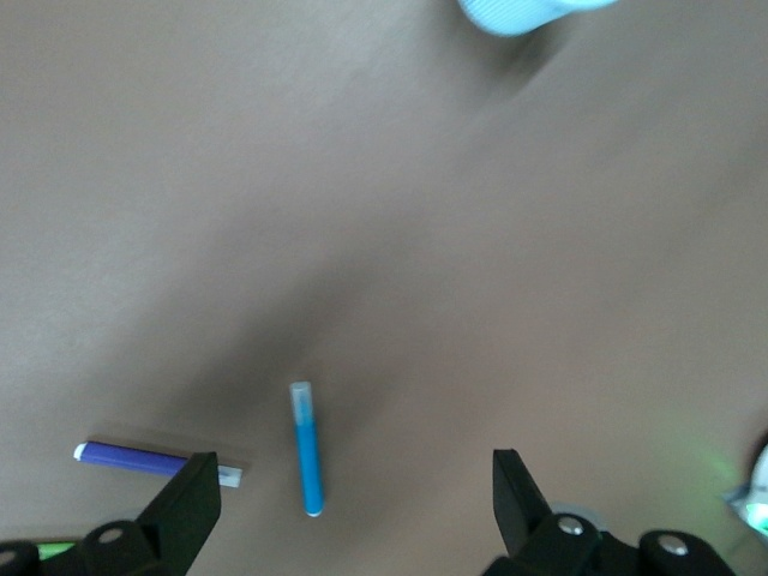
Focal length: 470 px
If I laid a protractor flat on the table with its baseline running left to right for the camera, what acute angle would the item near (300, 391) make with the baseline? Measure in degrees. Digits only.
88

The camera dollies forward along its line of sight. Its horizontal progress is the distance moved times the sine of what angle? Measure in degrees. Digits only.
19

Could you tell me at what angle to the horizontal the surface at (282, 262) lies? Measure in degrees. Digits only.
0

